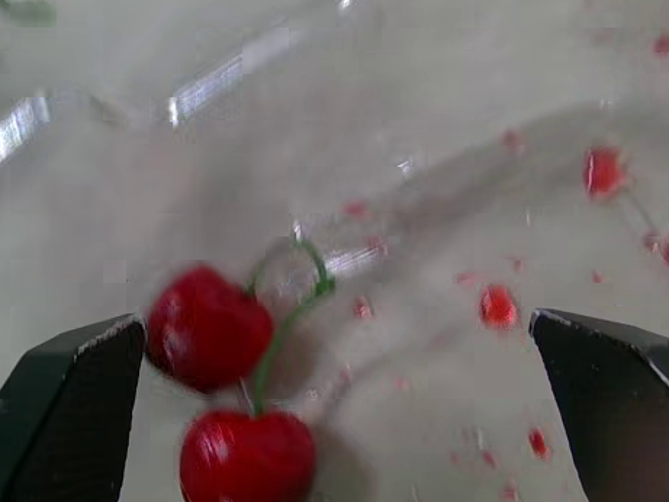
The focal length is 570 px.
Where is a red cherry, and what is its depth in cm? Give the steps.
Location: (245, 465)
Opposite edges: (180, 472), (314, 472)
Apparent size = 314 − 180 = 134 px
Physical size ≈ 3.1 cm
Distance from the camera = focal length × physical size / apparent size = 570 × 3.1 / 134 = 13.2 cm
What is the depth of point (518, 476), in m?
0.122
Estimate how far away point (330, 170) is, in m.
0.149
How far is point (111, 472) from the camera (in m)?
0.081
